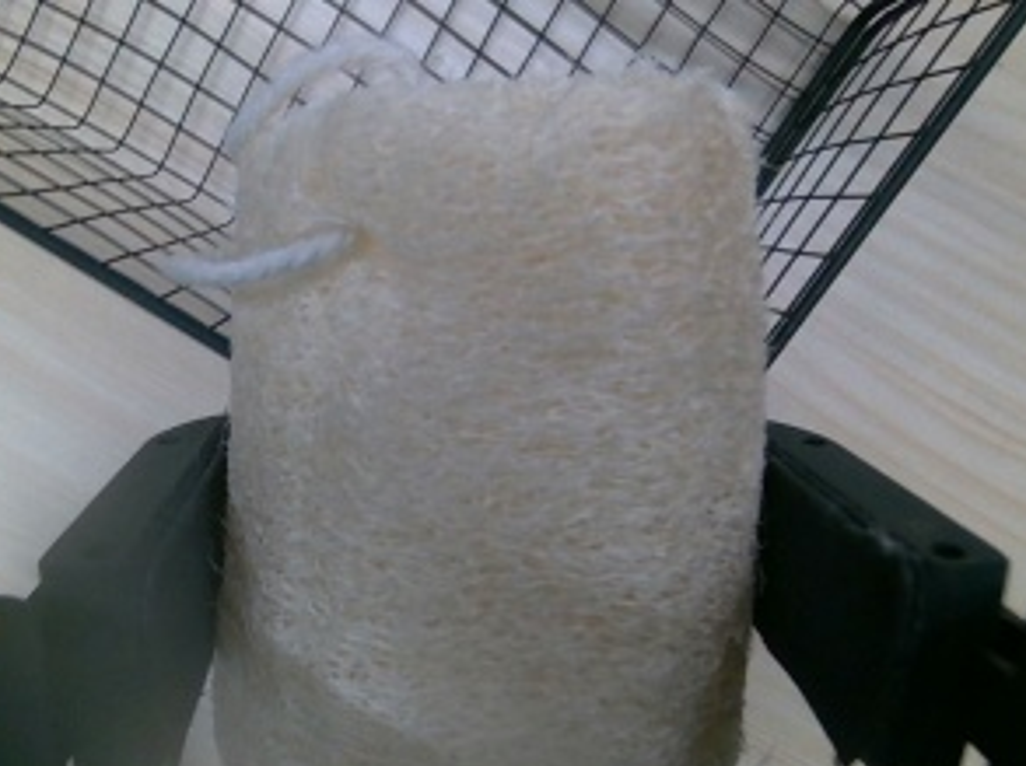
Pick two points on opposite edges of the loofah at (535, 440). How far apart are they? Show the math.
True size ≈ 5.3 cm
Edges: (232, 440), (761, 440)
Size in the image = 761 − 232 = 529 px
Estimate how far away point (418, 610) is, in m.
0.07
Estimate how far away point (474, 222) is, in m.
0.07
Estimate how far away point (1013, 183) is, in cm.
20.5
